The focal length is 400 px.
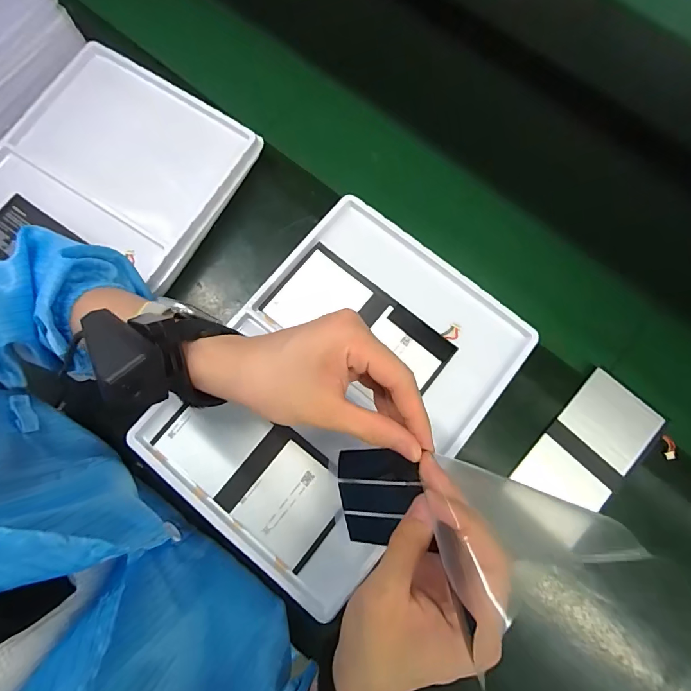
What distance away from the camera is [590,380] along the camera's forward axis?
417 mm

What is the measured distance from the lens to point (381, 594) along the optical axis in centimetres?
21.2

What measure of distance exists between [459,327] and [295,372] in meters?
0.212

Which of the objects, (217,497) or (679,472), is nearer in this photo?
(217,497)

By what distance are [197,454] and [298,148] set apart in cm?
37.9

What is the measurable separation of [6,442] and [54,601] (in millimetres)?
120

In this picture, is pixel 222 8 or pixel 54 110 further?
pixel 222 8

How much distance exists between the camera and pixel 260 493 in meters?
0.353

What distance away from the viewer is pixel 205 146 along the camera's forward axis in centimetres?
44.2

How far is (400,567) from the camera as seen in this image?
8.50 inches

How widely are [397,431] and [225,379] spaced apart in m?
0.106

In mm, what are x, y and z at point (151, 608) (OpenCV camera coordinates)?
(-123, 168, 253)

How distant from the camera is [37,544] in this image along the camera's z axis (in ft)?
0.638

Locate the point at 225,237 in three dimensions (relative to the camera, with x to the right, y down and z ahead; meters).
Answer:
(-0.140, -0.125, 0.463)

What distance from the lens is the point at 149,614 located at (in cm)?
24.9

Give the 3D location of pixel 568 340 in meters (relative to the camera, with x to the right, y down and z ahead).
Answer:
(0.247, -0.005, 0.438)

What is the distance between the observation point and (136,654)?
226 mm

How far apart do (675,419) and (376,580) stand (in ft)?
1.267

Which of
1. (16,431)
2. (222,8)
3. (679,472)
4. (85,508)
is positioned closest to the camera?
(85,508)

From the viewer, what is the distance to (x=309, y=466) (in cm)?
35.7

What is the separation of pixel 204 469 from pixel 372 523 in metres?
0.176

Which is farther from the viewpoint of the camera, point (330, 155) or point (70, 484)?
point (330, 155)

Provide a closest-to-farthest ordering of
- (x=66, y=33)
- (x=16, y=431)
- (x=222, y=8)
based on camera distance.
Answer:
1. (x=16, y=431)
2. (x=66, y=33)
3. (x=222, y=8)
